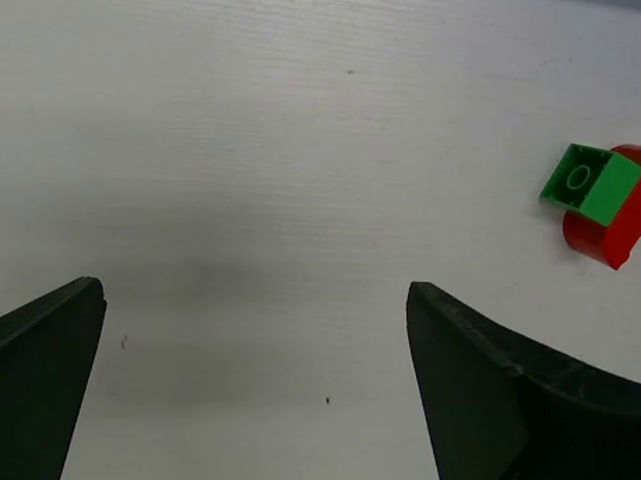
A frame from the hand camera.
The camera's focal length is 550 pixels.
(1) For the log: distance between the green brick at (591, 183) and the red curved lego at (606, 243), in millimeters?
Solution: Approximately 31 millimeters.
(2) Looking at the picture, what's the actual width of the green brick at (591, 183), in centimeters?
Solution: Approximately 3.6 centimeters.
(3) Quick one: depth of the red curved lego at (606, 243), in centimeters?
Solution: Approximately 26.5 centimeters.
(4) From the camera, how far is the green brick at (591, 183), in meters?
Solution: Approximately 0.259 meters.
